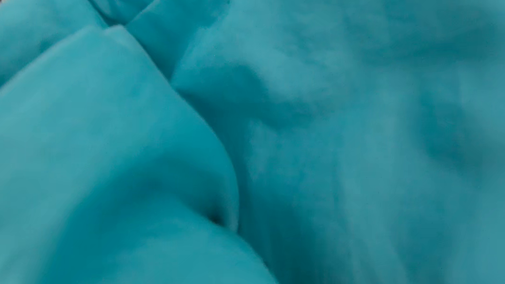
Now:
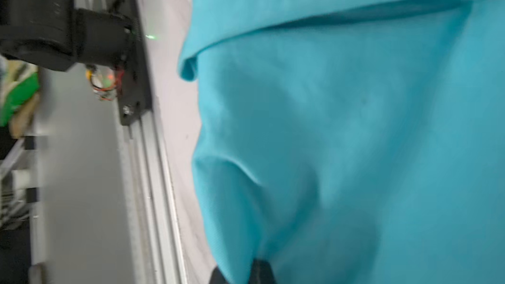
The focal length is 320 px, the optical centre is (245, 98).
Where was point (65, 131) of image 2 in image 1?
out of view
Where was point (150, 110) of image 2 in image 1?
out of view
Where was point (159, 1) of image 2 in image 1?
out of view
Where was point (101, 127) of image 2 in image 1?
out of view
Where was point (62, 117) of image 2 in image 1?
out of view
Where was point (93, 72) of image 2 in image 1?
out of view
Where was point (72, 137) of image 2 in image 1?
out of view
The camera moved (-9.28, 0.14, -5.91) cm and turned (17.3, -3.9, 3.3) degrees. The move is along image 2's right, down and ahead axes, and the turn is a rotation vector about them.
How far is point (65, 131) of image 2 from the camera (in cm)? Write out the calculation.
Match in image 1: out of view, so can't triangulate
Depth by eye: about 60.8 cm
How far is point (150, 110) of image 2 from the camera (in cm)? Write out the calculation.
Match in image 1: out of view, so can't triangulate
Depth by eye: about 39.1 cm
